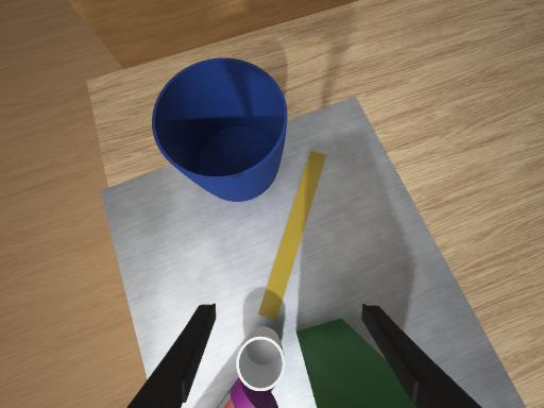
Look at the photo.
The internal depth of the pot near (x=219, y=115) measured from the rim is 110 mm.
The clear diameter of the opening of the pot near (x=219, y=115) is 120 mm.
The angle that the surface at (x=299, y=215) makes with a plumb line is 90 deg.
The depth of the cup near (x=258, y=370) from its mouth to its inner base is 42 mm.
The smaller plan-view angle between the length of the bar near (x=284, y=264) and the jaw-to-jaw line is 72 deg.
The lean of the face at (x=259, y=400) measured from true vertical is 0 deg.
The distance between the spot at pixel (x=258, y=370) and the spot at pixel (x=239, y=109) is 311 mm.
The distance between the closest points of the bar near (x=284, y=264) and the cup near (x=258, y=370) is 10 mm.
